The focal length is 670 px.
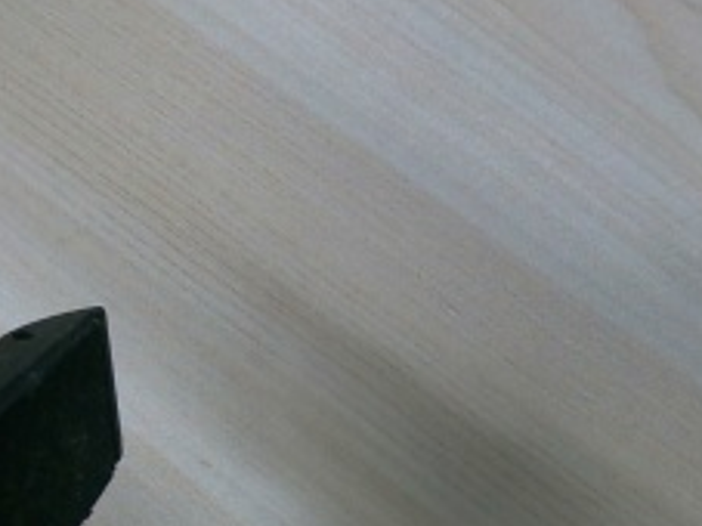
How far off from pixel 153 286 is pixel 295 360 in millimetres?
36

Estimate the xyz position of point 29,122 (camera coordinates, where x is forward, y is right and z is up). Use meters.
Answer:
(0.162, -0.075, 0.033)

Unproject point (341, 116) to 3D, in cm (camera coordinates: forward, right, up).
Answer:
(15.6, -0.2, 3.4)

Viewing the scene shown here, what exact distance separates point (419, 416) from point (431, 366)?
0.43 inches

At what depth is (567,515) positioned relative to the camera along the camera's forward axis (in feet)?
0.444

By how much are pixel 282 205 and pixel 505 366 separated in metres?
0.061

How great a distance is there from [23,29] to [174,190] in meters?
0.057

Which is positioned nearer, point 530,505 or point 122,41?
point 530,505

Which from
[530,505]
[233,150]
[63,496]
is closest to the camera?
[63,496]

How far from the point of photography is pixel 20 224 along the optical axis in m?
0.157

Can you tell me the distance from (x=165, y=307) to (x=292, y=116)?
5.2 cm

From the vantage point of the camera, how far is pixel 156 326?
0.491 ft

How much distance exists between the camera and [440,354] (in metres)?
0.144

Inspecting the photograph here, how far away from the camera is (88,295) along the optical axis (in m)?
0.152

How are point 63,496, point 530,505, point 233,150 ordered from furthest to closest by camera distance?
point 233,150, point 530,505, point 63,496

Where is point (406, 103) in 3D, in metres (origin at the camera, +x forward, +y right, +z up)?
(0.155, 0.013, 0.036)

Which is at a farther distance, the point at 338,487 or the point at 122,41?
the point at 122,41

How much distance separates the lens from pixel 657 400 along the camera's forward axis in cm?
13.8

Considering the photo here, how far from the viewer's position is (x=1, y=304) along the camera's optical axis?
154 mm

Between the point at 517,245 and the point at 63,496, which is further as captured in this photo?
the point at 517,245

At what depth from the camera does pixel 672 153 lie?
0.148 meters

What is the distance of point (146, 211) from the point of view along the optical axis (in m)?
0.155
